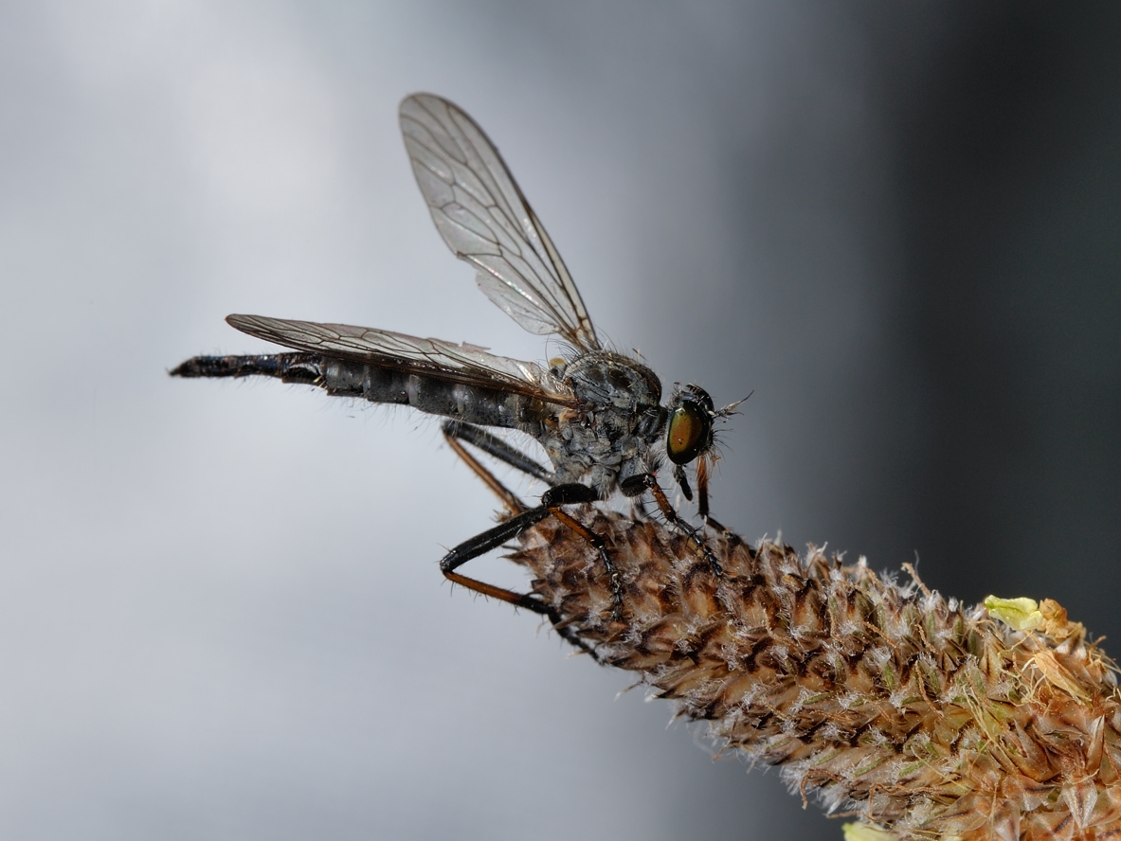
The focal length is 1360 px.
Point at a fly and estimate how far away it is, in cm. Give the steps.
Pixel: (502, 390)
Edges: (404, 134), (717, 564)
Apparent size = sqrt((717 - 404)^2 + (564 - 134)^2) = 532 px
Real size ≈ 1.5 cm
Depth = focal length * real size / apparent size = 1360 * 1.5 / 532 = 3.8 cm
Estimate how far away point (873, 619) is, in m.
0.03
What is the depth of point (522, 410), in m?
0.04
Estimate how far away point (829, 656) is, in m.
0.03
